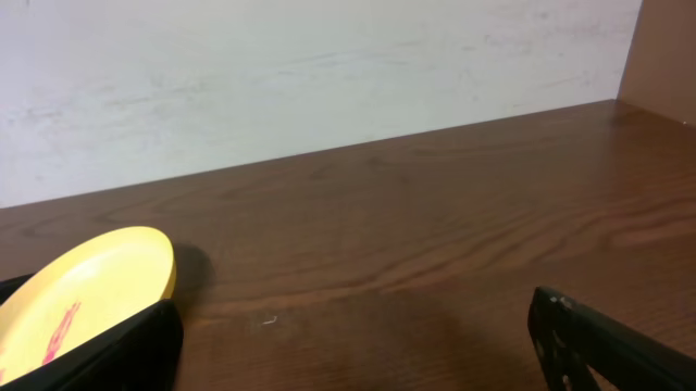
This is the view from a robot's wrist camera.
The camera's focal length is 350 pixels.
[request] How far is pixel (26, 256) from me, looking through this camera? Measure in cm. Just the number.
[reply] 46.2
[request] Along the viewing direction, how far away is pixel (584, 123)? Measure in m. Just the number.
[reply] 0.572
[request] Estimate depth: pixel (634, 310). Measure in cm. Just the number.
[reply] 27.1
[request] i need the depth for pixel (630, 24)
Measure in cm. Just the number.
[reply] 58.0
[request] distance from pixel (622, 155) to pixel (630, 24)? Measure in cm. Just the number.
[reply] 27.4
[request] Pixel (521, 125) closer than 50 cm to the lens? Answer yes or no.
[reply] no
